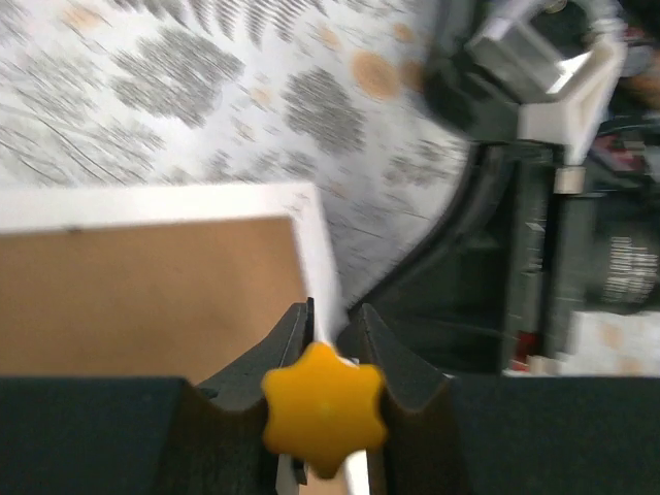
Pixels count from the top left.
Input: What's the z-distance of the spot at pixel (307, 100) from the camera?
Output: It's 28.2 centimeters away.
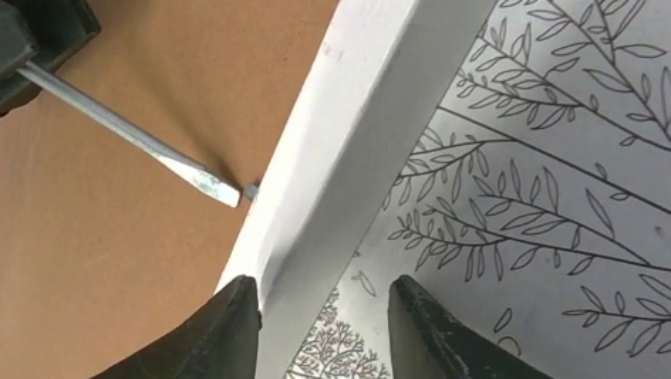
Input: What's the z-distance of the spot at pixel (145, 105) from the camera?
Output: It's 19.5 centimeters away.
